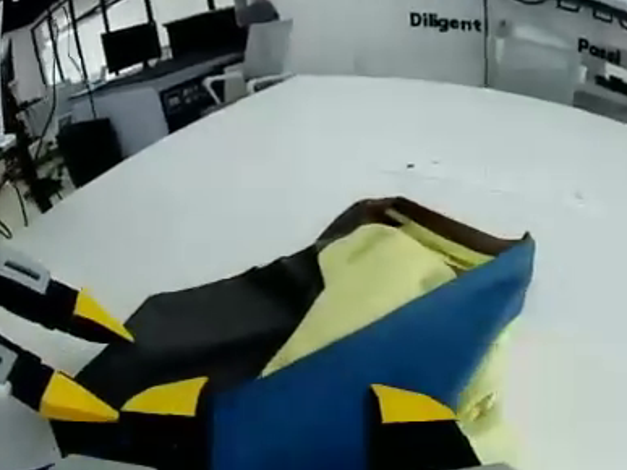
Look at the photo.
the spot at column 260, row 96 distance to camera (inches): 32.5
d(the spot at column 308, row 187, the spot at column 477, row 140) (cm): 29.7
